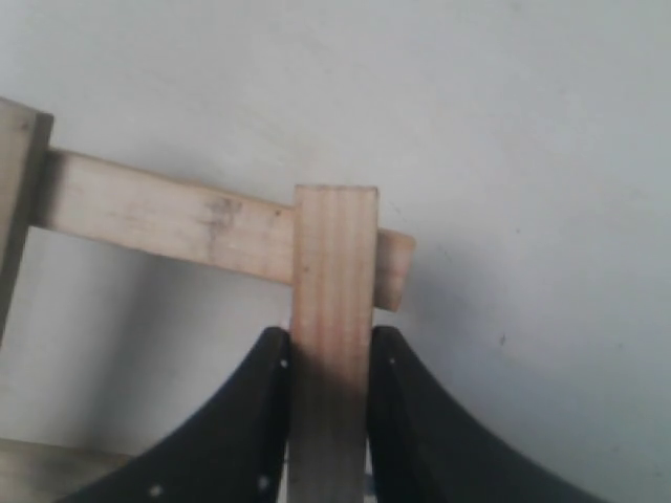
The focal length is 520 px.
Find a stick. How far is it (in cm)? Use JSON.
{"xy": [337, 217], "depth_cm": 9.8}
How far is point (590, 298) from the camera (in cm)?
17.9
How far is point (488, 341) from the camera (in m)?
0.177
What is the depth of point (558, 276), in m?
0.176
